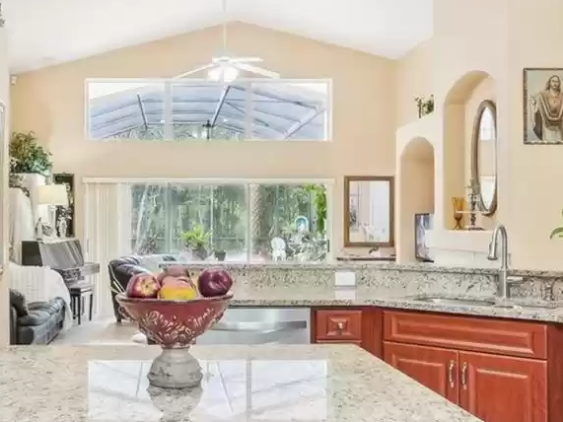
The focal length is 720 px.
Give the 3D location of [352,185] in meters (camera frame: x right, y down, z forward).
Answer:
(0.88, -0.32, 9.81)

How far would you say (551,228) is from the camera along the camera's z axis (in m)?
5.51

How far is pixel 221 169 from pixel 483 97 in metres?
4.24

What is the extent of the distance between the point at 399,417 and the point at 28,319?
441 cm

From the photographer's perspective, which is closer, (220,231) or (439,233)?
(439,233)

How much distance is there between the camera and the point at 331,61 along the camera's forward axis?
32.6ft

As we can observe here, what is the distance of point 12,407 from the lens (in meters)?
1.46

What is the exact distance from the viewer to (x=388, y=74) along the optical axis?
10.00 metres

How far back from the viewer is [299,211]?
9872mm

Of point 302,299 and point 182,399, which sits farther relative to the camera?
point 302,299

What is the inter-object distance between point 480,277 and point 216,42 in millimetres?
6509

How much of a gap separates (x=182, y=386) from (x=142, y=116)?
27.5ft

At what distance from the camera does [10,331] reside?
196 inches

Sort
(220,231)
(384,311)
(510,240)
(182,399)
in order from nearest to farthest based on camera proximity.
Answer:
(182,399), (384,311), (510,240), (220,231)

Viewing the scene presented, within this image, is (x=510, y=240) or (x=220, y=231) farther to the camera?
(x=220, y=231)

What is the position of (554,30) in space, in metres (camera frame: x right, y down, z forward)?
(1.90, -1.28, 5.55)

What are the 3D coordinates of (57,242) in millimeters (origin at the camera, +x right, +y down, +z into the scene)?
(-2581, 359, 7930)

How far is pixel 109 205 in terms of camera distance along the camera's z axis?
31.0 ft

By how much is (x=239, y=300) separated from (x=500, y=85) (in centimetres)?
284

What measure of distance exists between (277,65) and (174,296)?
8.59 m

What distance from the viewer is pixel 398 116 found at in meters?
9.84

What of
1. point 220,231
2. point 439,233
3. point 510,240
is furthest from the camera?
point 220,231

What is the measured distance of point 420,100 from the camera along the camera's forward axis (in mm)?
8408
